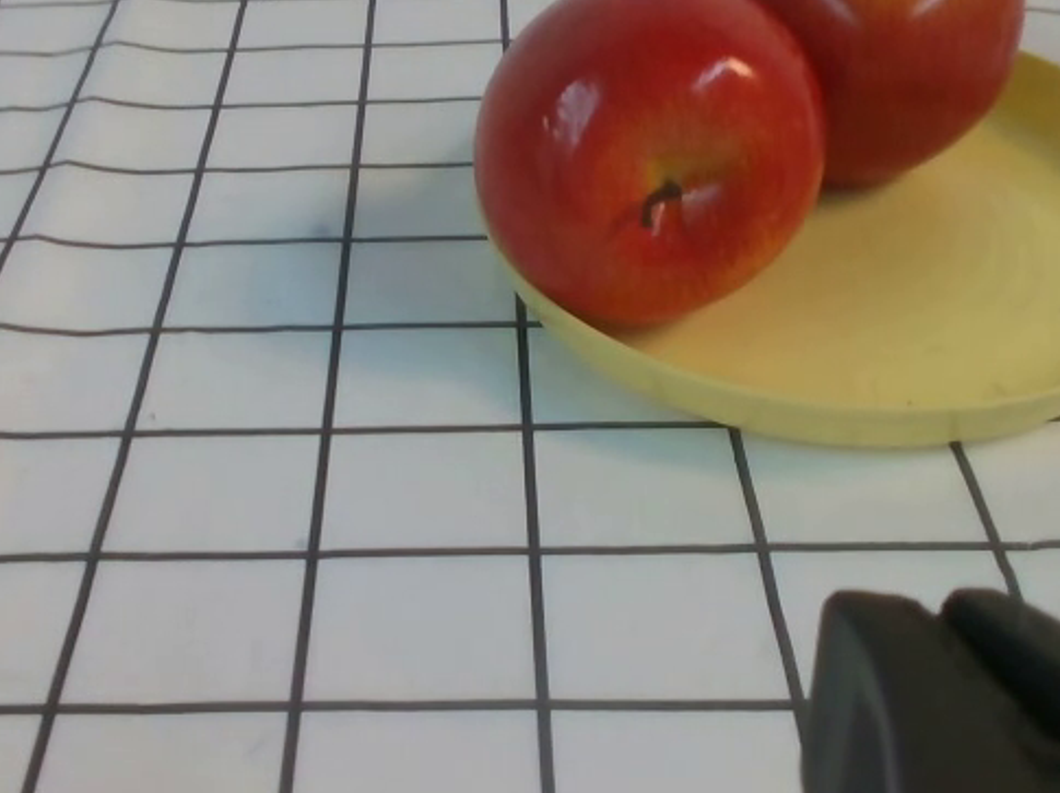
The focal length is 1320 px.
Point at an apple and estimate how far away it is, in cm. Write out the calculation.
Pixel: (650, 129)
Edge pixels: (519, 272), (773, 19)
Apparent size = √((773 - 519)² + (272 - 19)²) = 359 px
True size ≈ 8.0 cm
Depth = focal length · true size / apparent size = 1320 · 8.0 / 359 = 29.4 cm
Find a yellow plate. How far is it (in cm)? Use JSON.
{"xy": [936, 306], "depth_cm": 33.7}
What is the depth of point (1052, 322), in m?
0.33
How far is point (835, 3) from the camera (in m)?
0.32
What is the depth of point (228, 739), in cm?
25.5
